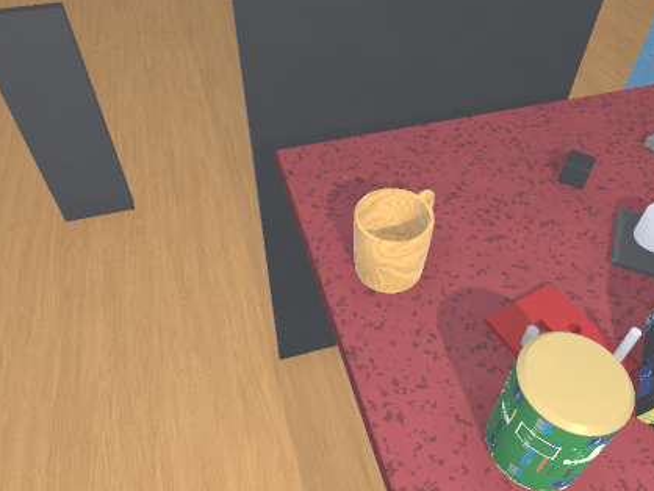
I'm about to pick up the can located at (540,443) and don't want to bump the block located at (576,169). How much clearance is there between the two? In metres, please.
0.291
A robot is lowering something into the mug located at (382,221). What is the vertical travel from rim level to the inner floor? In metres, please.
0.073
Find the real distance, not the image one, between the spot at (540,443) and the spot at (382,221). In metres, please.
0.263
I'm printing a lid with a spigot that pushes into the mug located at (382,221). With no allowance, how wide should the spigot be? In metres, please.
0.067
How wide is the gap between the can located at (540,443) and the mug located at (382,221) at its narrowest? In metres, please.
0.135
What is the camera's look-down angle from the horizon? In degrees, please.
48
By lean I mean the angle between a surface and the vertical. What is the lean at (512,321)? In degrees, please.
90
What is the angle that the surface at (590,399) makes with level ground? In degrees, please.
0
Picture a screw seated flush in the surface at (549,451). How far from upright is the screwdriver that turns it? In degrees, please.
90
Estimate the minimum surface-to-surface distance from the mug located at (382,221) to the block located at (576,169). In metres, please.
0.182
